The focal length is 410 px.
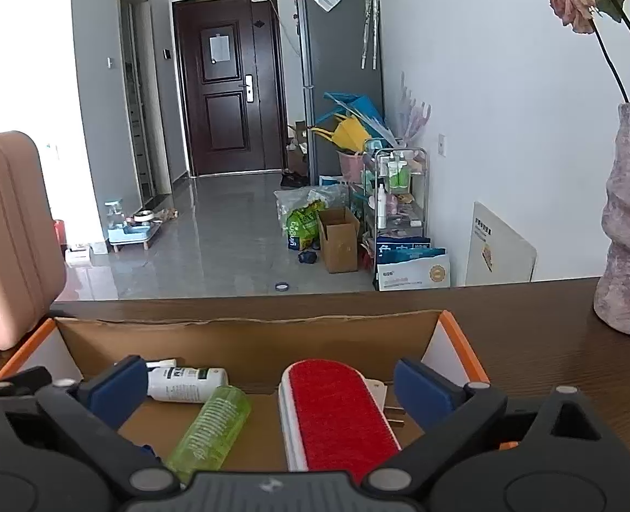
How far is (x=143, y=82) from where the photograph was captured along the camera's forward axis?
339.3cm

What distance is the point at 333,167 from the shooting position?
2.833 meters

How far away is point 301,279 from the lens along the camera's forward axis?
2.220 meters

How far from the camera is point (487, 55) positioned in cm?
110.1

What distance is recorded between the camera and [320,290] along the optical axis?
2097mm

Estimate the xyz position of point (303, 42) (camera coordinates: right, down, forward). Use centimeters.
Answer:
(-4.7, -148.4, 254.8)

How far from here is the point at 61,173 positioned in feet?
7.598

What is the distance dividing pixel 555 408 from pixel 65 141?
285.7 centimetres

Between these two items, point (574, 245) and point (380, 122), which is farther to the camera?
point (380, 122)

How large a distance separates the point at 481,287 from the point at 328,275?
1.785m

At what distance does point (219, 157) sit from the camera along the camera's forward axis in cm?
451.2

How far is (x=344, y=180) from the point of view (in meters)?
2.691

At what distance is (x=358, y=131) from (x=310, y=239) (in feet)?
2.372

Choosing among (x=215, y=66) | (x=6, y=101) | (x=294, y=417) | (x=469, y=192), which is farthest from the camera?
(x=215, y=66)

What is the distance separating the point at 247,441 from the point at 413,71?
2.053 metres

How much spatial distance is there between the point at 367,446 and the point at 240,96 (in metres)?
4.558

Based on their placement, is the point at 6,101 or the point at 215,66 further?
the point at 215,66

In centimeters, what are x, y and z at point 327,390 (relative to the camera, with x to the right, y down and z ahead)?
(0.8, 7.8, 23.0)

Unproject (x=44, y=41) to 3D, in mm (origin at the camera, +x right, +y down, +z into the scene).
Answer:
(-1713, -1435, 1936)

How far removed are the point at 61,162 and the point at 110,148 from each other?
0.466 metres

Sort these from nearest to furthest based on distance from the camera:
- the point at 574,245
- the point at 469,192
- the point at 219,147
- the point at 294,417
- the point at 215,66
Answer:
the point at 294,417 < the point at 574,245 < the point at 469,192 < the point at 215,66 < the point at 219,147

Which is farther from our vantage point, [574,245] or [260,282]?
[260,282]

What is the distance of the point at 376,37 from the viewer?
251.9 cm
